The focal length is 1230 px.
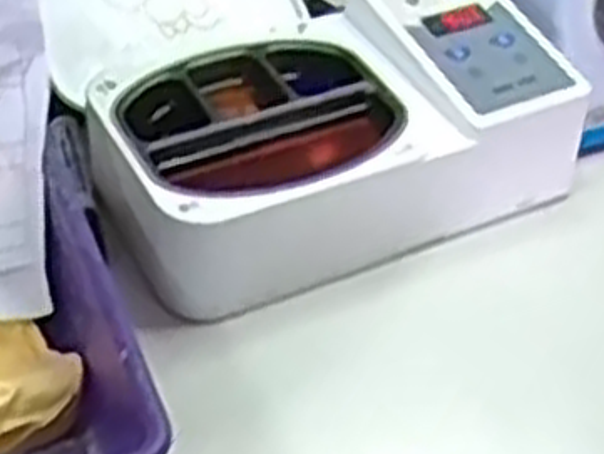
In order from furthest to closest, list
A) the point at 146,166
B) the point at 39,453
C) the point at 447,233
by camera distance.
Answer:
the point at 447,233
the point at 146,166
the point at 39,453

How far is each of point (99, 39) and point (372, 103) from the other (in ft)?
0.431

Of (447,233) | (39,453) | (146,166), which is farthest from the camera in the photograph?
(447,233)

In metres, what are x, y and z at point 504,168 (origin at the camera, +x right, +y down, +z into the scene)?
(0.084, -0.024, 0.505)

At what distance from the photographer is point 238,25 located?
1.835 ft

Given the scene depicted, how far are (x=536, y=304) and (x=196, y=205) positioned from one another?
0.155 metres

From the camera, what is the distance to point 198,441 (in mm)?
425

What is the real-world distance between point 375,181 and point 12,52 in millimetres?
145

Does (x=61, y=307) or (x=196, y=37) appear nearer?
(x=61, y=307)

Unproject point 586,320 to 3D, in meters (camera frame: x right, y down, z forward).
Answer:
(0.119, 0.039, 0.512)

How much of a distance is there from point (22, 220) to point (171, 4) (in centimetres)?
16.2

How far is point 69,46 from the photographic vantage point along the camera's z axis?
55.2 cm

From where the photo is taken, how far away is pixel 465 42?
0.523 meters

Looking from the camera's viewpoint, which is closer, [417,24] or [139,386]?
[139,386]

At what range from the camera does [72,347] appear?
43.6 centimetres

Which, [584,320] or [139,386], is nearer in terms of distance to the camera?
[139,386]

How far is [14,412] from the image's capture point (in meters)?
0.417

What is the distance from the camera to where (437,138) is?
19.31 inches

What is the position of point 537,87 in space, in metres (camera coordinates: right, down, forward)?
(0.098, -0.057, 0.505)

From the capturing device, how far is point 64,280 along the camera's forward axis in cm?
43.0

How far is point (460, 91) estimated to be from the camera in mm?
502

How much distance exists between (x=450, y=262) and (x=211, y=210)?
11.3cm
